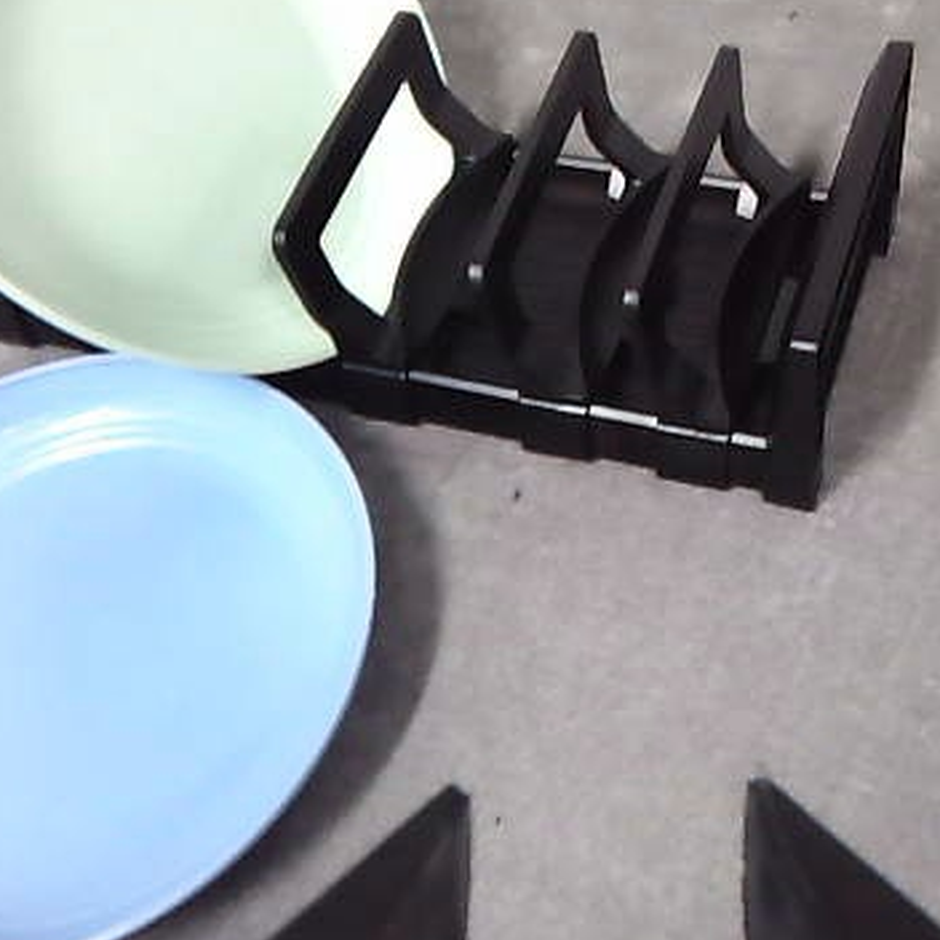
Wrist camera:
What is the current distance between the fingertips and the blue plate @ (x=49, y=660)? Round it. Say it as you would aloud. thirty centimetres
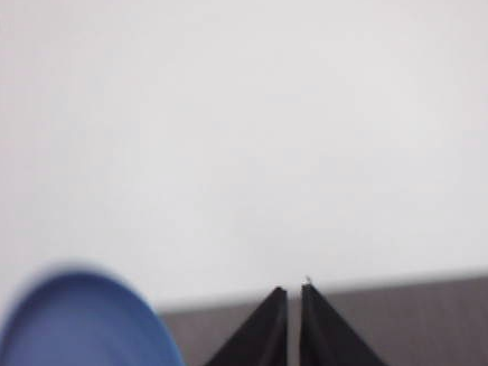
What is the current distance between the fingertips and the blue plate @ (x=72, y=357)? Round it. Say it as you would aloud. twenty-eight centimetres
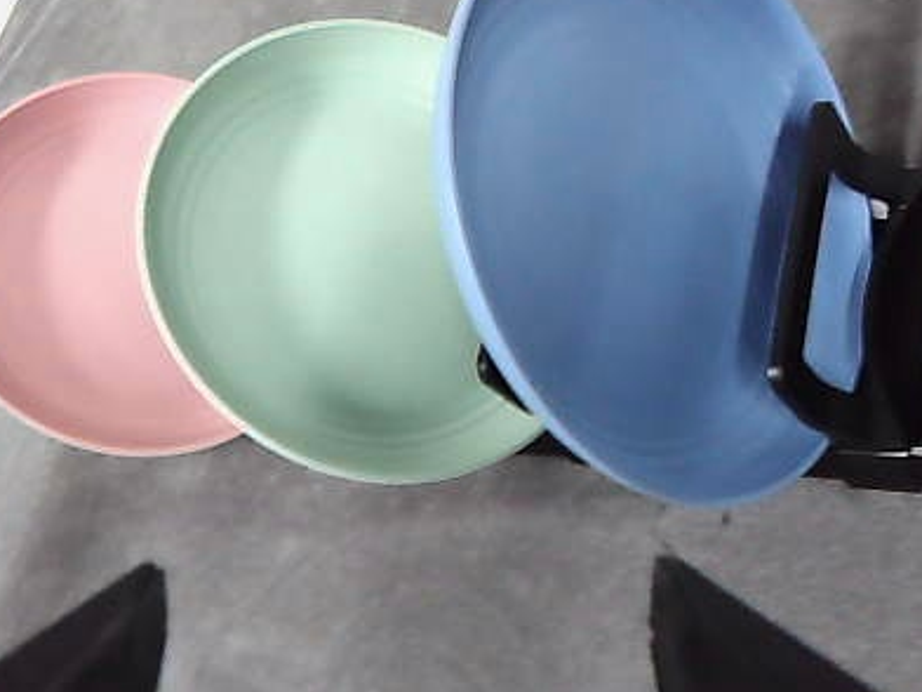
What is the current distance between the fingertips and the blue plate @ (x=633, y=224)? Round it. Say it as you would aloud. twenty-six centimetres
